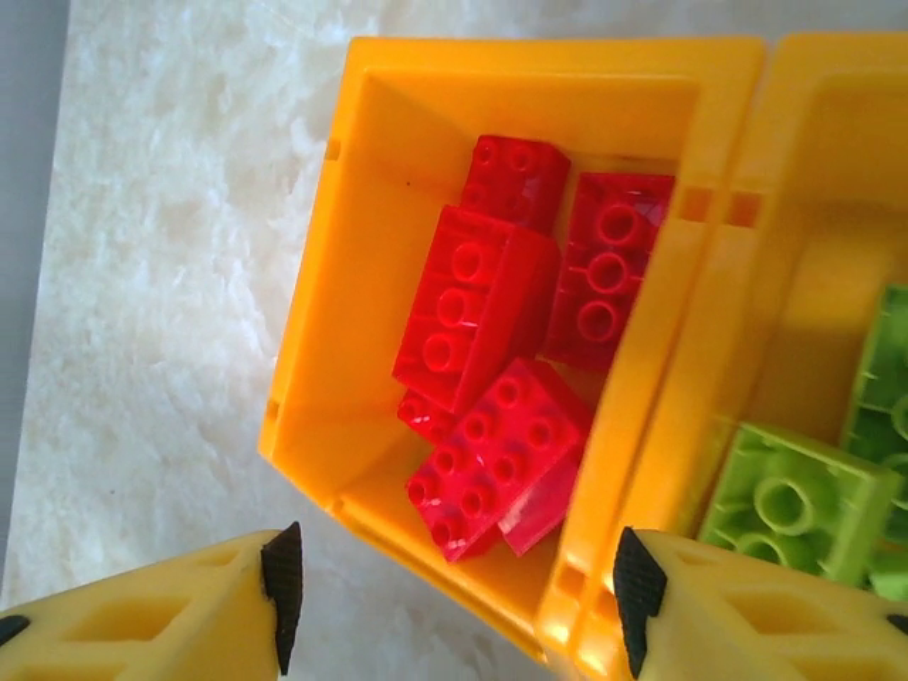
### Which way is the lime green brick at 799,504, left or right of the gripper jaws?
right

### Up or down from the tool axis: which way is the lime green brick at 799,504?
down

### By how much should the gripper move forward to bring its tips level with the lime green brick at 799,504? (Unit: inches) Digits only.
1.5

